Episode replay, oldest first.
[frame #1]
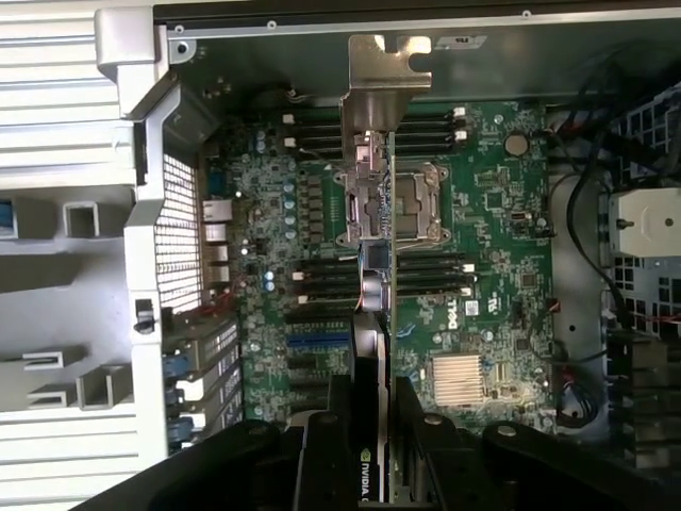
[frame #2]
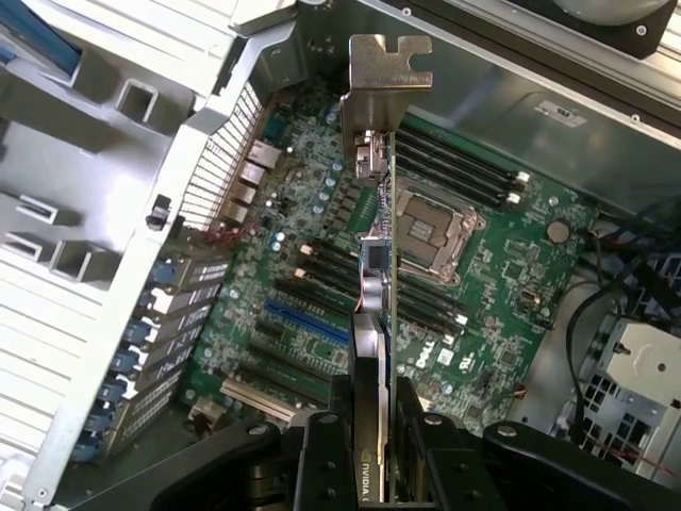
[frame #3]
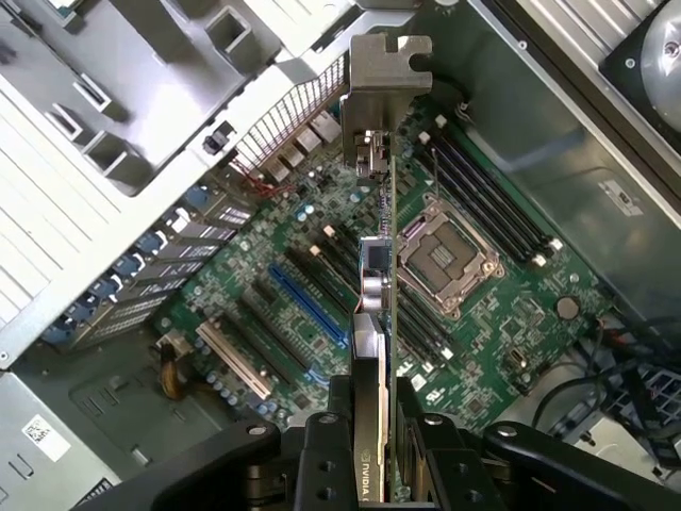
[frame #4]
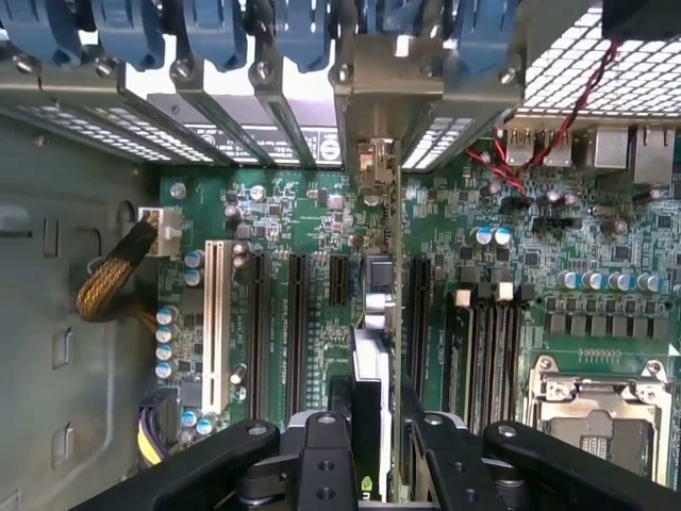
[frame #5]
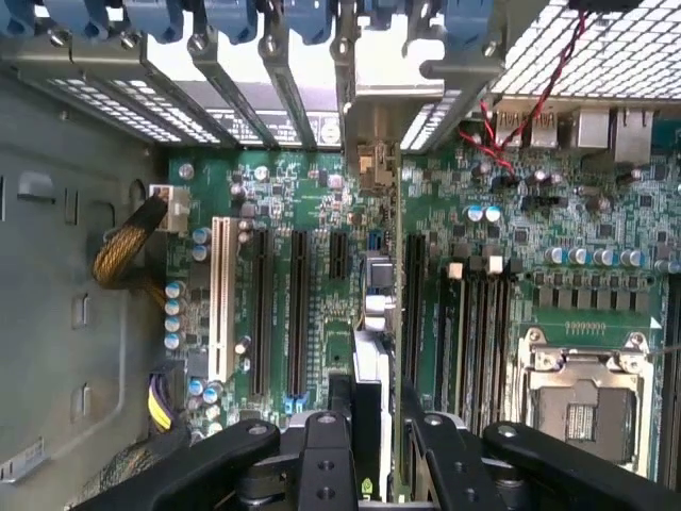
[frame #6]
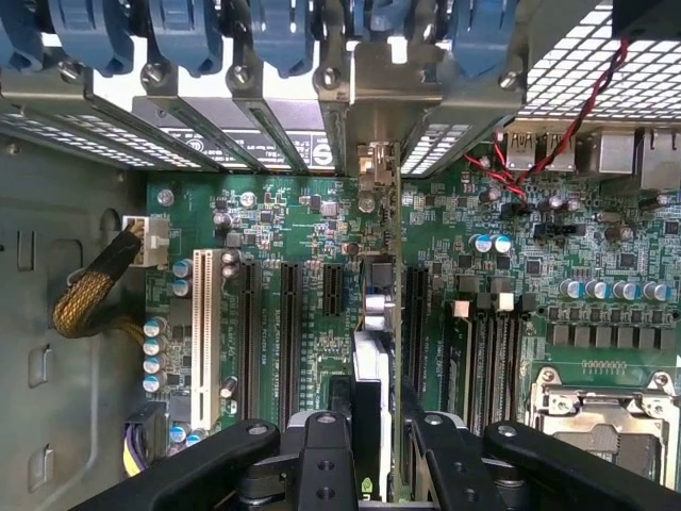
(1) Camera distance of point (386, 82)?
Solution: About 96 mm.
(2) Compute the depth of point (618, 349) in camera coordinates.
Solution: The camera is 206 mm from point (618, 349).
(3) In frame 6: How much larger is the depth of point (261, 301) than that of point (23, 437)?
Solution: Around 62 mm, I think.
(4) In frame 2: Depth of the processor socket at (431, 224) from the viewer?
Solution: 374 mm from the camera.
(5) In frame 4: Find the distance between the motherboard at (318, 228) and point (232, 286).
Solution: That's roughly 53 mm.
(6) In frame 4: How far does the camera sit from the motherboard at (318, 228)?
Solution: Around 214 mm.
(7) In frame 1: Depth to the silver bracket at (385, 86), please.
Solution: It's 129 mm away.
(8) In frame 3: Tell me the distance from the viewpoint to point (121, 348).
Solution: It's about 329 mm away.
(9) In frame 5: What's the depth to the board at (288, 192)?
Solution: It's about 226 mm away.
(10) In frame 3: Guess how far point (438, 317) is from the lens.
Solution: Point (438, 317) sits about 379 mm away.
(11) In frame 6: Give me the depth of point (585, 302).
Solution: Close to 205 mm.
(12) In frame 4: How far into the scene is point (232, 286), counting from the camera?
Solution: Roughly 215 mm from the viewpoint.
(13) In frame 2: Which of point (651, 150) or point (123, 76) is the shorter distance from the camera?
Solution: Point (651, 150) is nearer the lens.
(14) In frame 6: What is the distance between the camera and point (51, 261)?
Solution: Estimated at 156 mm.
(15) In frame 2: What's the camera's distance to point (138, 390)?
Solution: 281 mm.
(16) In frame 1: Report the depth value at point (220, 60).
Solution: Around 257 mm.
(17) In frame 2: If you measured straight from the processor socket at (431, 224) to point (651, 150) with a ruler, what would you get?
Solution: approx 166 mm
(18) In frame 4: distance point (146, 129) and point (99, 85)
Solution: Estimated: 40 mm.
